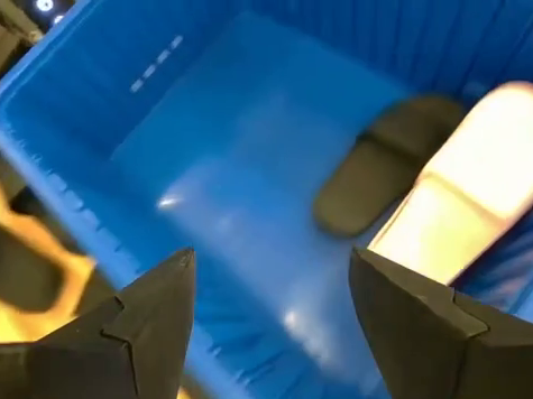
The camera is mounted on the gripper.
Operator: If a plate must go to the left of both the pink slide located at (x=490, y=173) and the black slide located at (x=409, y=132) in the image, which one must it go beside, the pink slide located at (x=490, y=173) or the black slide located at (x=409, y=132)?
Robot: the black slide
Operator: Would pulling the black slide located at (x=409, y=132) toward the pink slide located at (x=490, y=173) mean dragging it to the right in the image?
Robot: yes
